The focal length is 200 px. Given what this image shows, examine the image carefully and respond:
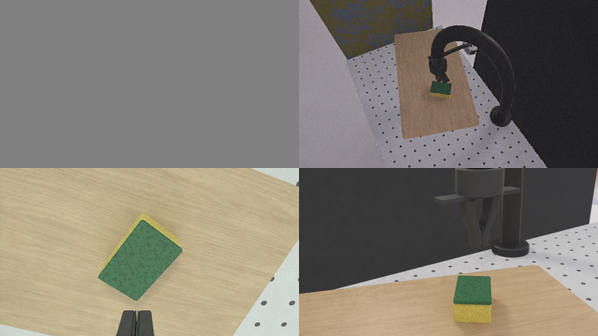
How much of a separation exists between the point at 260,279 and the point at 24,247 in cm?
32.0

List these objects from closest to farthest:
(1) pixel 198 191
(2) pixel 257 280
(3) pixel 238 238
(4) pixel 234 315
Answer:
1. (1) pixel 198 191
2. (3) pixel 238 238
3. (2) pixel 257 280
4. (4) pixel 234 315

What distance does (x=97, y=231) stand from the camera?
0.809ft

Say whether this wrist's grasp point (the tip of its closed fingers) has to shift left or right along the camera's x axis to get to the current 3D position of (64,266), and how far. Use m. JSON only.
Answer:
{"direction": "left", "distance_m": 0.104}

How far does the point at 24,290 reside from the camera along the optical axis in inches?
11.12

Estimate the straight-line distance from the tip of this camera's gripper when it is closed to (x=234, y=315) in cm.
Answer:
20.5

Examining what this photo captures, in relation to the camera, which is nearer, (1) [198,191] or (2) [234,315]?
(1) [198,191]

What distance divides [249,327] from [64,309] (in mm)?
289

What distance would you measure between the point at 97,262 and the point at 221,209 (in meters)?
0.170

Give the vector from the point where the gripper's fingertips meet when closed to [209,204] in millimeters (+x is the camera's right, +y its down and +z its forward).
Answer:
(81, -111, 74)

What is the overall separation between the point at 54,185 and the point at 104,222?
68 millimetres

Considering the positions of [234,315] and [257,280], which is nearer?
[257,280]

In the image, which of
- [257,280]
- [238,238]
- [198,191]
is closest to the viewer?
[198,191]

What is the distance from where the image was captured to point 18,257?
261mm

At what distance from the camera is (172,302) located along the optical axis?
0.292m

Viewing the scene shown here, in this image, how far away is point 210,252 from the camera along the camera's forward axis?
0.259 meters

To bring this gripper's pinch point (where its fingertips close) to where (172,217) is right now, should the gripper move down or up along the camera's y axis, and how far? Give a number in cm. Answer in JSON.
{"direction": "up", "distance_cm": 9.7}

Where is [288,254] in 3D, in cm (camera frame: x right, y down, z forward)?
(18.3, 0.3, 26.0)

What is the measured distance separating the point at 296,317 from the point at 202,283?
0.543 ft

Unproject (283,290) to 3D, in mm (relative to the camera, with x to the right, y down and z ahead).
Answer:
(193, 56, 285)

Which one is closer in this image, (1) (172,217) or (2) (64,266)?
(1) (172,217)

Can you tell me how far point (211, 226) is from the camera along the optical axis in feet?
0.801

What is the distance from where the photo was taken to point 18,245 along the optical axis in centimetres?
25.4

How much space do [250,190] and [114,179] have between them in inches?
6.09

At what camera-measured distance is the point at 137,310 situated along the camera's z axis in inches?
11.73

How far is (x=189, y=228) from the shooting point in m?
0.245

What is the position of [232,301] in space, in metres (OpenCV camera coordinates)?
(0.123, 0.074, 0.292)
